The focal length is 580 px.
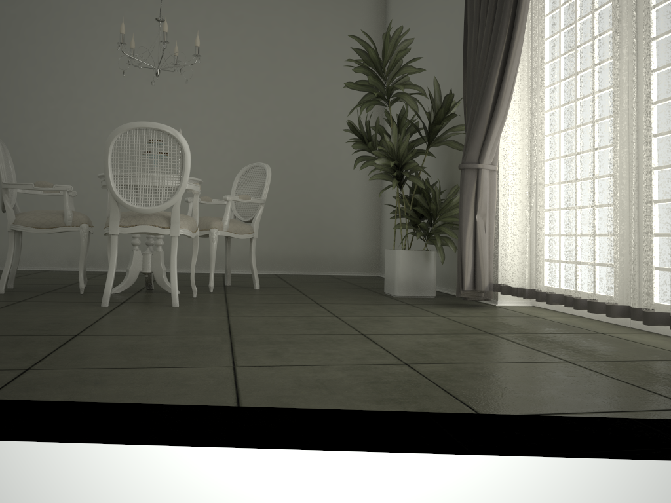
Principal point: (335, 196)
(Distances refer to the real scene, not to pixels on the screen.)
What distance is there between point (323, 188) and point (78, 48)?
3.14 m

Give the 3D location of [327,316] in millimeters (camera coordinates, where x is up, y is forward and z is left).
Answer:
(-652, 3144, 41)

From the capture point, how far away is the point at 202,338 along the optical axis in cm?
236

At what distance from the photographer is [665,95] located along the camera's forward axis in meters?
2.48

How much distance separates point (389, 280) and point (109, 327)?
2.38 m

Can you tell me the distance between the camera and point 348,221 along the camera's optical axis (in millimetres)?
6879

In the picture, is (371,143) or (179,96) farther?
(179,96)

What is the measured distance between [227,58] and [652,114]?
16.9 feet

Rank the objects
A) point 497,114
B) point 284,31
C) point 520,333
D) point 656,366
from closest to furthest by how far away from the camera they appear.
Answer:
point 656,366, point 520,333, point 497,114, point 284,31

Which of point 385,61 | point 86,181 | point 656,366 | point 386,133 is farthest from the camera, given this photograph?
point 86,181

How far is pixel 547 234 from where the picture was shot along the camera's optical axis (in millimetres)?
3319

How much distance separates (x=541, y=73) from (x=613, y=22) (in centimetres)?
62

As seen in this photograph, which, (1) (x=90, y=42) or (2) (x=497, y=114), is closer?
(2) (x=497, y=114)

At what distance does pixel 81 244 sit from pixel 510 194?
9.46ft

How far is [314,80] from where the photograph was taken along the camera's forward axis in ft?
22.7

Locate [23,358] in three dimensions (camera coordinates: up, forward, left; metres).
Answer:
(-0.53, 1.90, 1.03)

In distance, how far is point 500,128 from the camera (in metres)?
3.69

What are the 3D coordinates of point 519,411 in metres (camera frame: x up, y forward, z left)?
(-0.54, 1.46, -0.46)

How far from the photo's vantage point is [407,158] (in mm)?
4185

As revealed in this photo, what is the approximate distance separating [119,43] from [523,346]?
334cm

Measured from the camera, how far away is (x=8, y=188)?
13.4 feet

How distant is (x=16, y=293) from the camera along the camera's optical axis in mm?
3873

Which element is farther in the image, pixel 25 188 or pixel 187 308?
pixel 25 188
